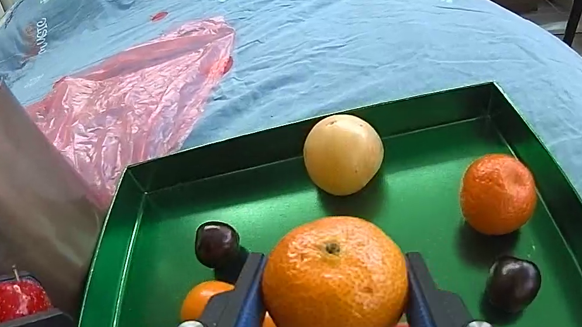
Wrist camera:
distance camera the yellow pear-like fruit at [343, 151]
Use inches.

In this image, the depth of the yellow pear-like fruit at [343, 151] is roughly 8.5 in.

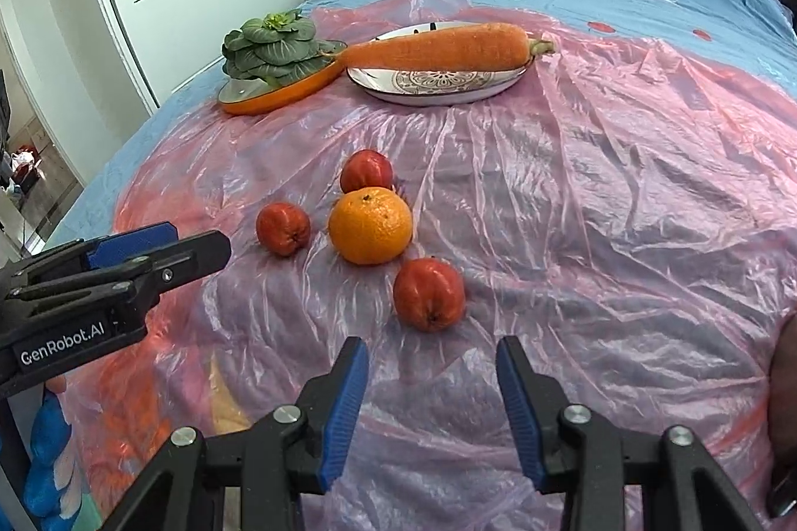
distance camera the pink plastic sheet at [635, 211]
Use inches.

In this image, the depth of the pink plastic sheet at [635, 211] is roughly 7.0 in.

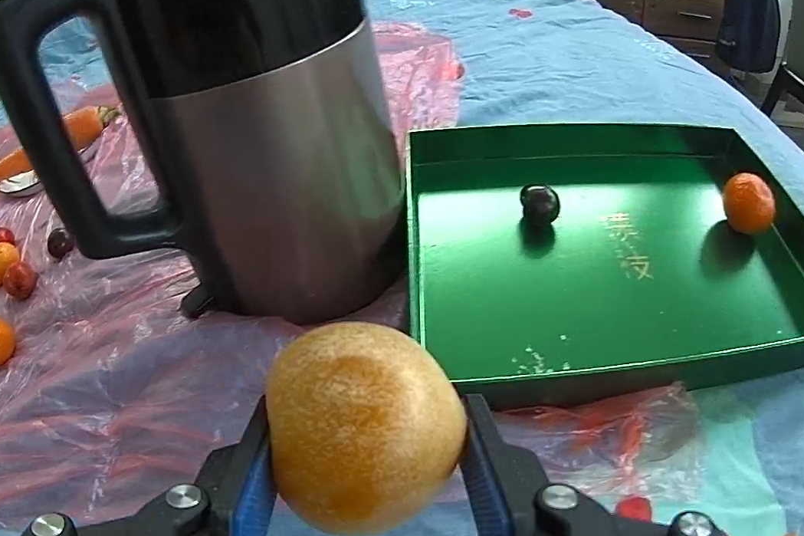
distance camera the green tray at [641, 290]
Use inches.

In this image, the depth of the green tray at [641, 290] is roughly 10.1 in.

